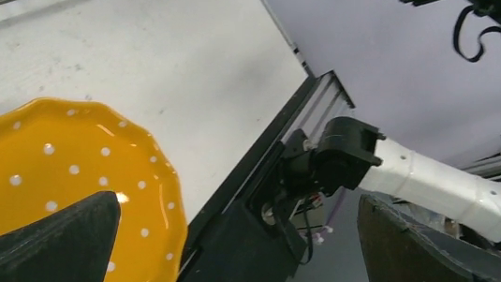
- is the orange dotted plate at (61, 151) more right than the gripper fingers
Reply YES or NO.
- NO
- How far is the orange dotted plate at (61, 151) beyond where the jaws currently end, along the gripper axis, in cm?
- about 12.9 centimeters
